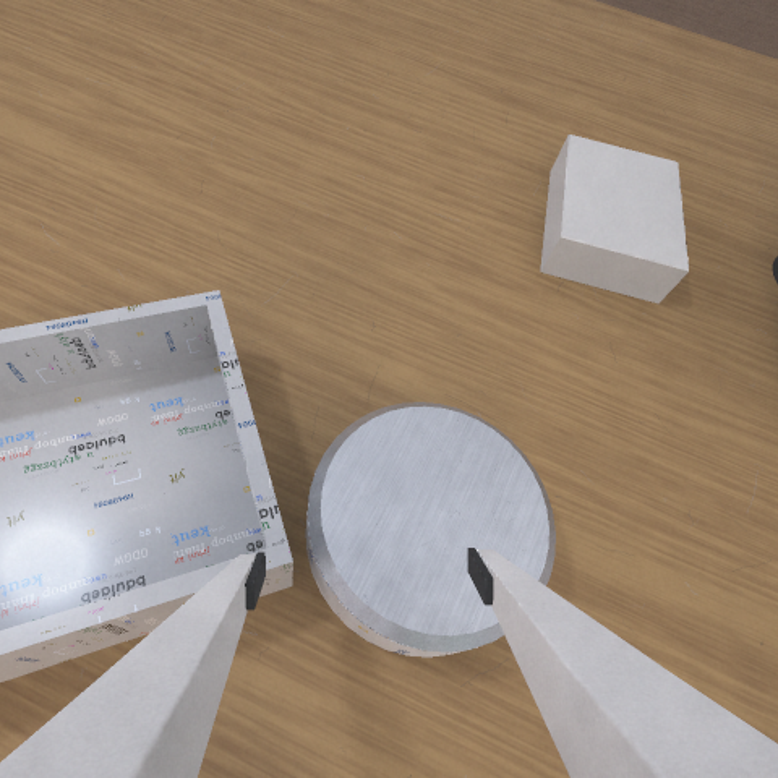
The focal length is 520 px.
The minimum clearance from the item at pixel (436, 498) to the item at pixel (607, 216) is 4.7 inches.
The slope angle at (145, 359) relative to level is 90 degrees.
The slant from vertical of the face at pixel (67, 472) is 90 degrees.
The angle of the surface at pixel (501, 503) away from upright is 90 degrees.
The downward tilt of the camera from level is 58 degrees.
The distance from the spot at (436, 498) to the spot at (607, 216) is 7.4 inches.
